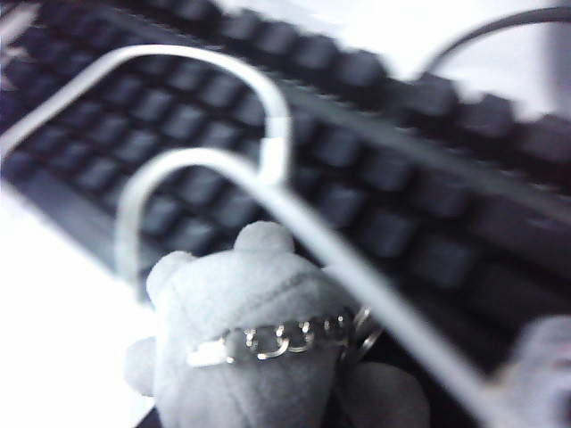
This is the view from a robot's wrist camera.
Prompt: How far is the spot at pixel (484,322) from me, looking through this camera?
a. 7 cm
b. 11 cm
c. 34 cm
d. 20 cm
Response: b.

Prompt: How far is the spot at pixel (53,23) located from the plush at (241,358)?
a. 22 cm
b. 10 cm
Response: a.

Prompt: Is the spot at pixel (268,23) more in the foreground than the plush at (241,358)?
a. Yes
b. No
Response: b.

